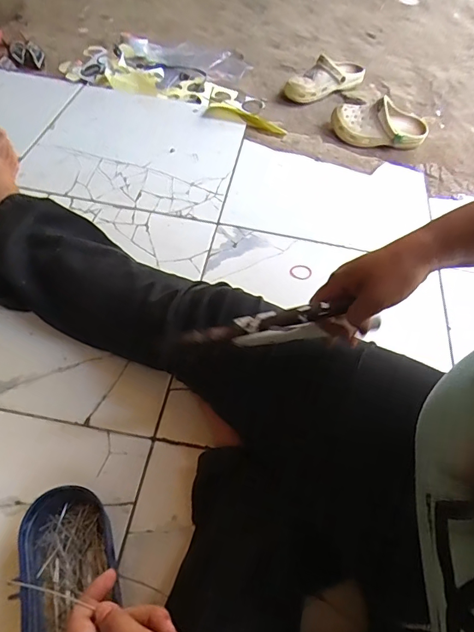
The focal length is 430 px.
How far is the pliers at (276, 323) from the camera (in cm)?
39.0
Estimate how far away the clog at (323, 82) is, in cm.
118.3
